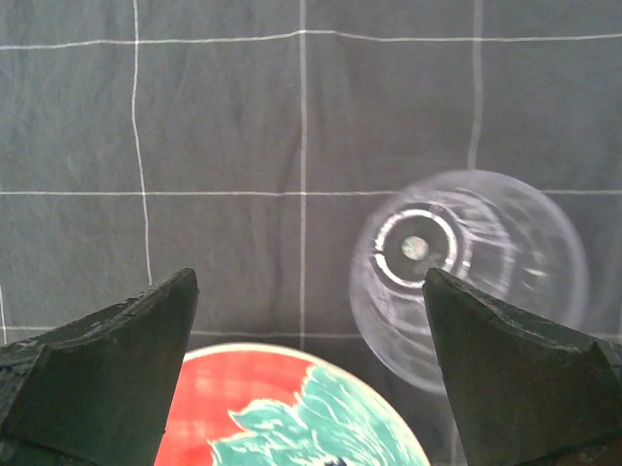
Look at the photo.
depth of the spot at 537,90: 8.2in.
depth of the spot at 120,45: 8.4in.
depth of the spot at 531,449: 3.1in.
